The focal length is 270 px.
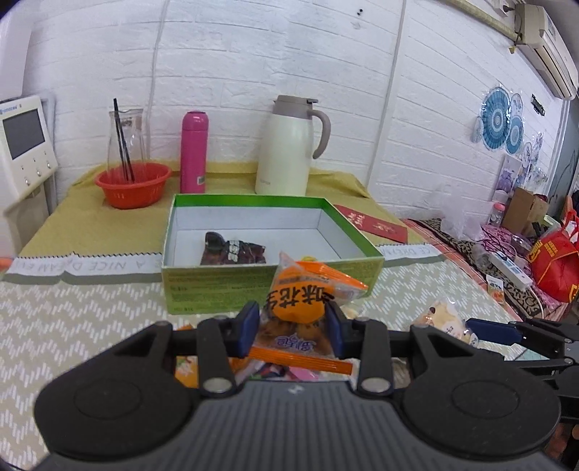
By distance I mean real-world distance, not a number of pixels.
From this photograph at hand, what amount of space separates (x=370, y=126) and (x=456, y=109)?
426 mm

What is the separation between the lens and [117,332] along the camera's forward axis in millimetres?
239

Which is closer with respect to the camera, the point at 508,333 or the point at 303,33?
the point at 508,333

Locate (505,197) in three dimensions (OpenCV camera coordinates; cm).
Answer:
(119.1, -25.1, 120.2)

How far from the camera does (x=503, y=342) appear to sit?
17.3cm

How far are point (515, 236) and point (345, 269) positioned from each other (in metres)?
1.186

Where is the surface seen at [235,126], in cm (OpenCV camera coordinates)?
(-16.3, -29.7, 64.2)

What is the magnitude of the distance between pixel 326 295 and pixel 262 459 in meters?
0.114

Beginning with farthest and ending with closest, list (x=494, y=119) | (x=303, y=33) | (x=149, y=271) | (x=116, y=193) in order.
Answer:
(x=494, y=119) → (x=303, y=33) → (x=116, y=193) → (x=149, y=271)

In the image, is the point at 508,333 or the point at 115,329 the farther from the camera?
the point at 115,329

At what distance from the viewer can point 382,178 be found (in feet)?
2.871

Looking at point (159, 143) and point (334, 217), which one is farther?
point (159, 143)

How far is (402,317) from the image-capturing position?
0.352 m

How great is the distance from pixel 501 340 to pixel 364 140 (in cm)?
73.0

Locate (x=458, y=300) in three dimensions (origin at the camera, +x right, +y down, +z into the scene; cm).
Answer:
(28.0, 10.5, 40.4)

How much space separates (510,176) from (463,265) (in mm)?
931

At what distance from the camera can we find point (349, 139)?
768 millimetres

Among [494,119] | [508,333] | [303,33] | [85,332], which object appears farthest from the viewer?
[494,119]

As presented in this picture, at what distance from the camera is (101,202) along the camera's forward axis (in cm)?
48.9

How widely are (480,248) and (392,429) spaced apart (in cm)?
95.1

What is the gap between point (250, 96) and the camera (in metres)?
0.613

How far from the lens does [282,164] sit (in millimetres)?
618

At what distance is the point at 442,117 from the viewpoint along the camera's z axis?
0.824m
